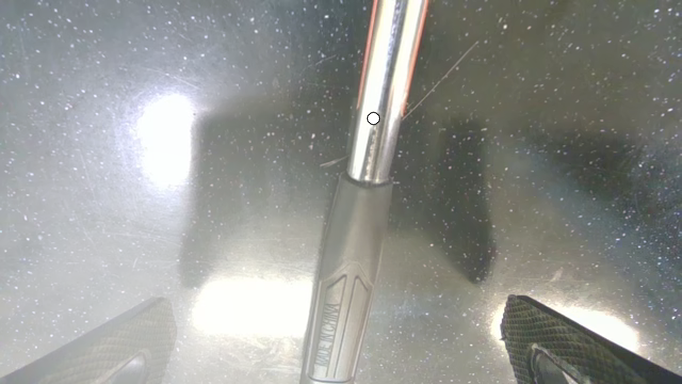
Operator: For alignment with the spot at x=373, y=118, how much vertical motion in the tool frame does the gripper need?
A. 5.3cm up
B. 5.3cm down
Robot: A.
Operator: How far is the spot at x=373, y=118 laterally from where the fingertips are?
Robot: 0.7cm to the right.
